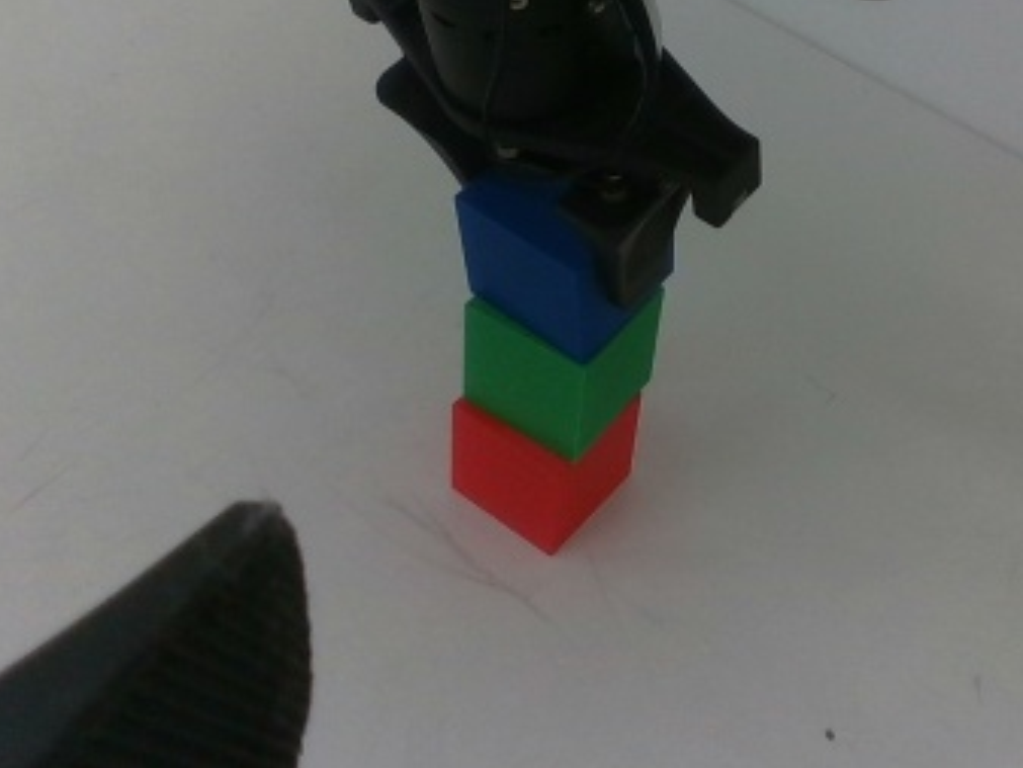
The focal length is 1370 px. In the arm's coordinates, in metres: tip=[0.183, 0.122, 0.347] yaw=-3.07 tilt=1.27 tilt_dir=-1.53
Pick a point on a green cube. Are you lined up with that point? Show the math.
Green cube: pixel (557, 396)
Going straight down, the gripper lands: below the picture
Offset right in the picture ≈ -0.014 m
Offset up in the picture ≈ 0.250 m
Picture right, in the arm's axes = (cos(yaw), sin(yaw)) = (cos(-3.07), sin(-3.07)) = (-0.997, -0.072)
Picture up, in the arm's axes = (-sin(yaw), cos(yaw)) = (0.072, -0.997)
Move = offset right × picture right + offset up × picture up = -0.014 × (-0.997, -0.072) + 0.250 × (0.072, -0.997) = (0.032, -0.248) m
New position = tip + move = (0.183, 0.122) + (0.032, -0.248) = (0.215, -0.126) m
Distance to move = √(0.032² + (-0.248)²) = 0.250 m
Lined up (within 0.02 m)? 0.250 ≥ 0.02, so no
